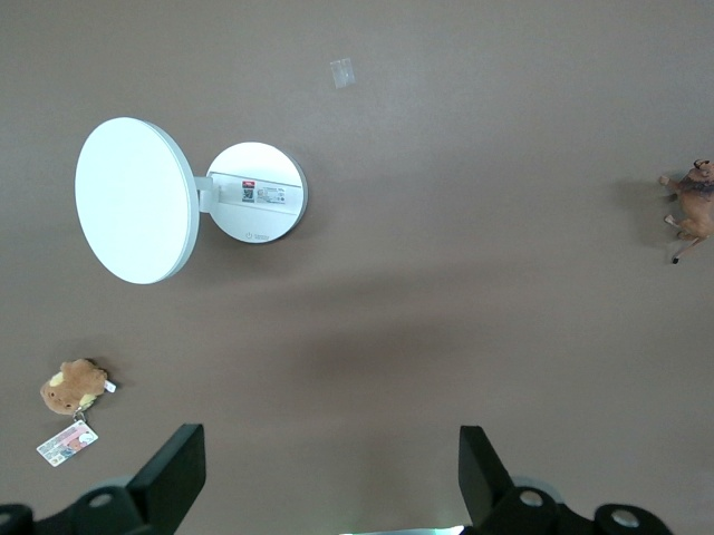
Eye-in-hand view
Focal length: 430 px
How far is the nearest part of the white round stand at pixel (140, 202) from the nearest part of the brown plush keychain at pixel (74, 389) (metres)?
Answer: 0.26
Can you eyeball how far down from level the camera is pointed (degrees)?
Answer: 78
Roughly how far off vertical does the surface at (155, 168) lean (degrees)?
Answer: 70
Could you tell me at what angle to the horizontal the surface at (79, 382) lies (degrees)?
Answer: 22
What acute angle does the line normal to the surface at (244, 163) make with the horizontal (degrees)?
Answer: 87
